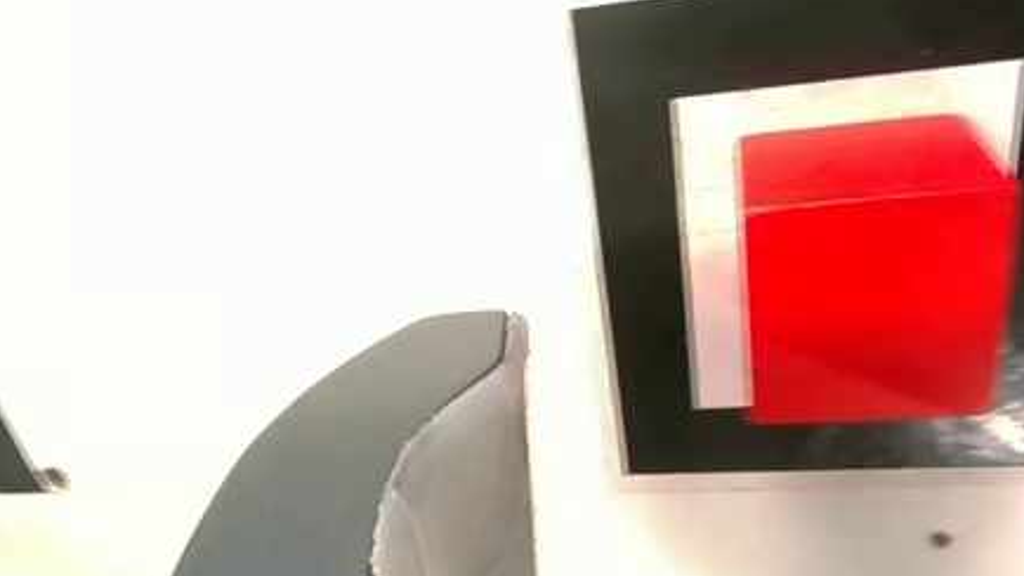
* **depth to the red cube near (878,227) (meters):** 0.141
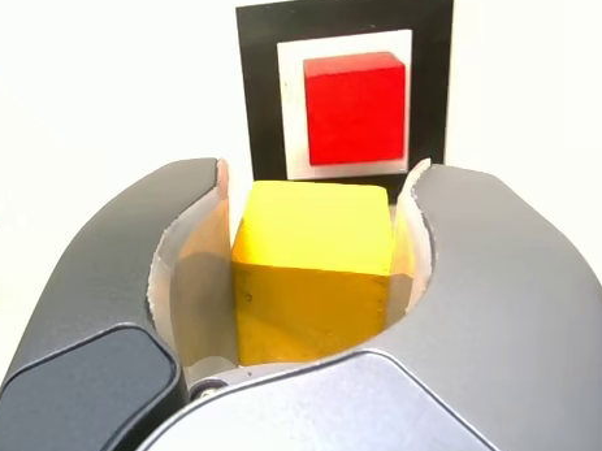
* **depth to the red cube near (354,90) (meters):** 0.207
